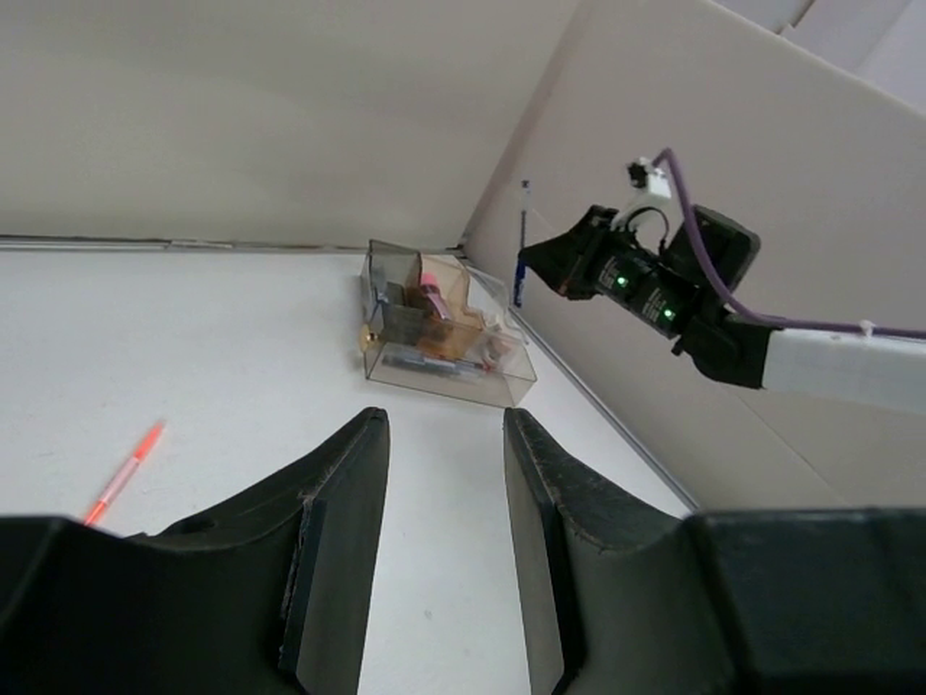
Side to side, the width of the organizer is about 23.5cm.
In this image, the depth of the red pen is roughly 49.5cm.
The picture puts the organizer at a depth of 79.3cm.
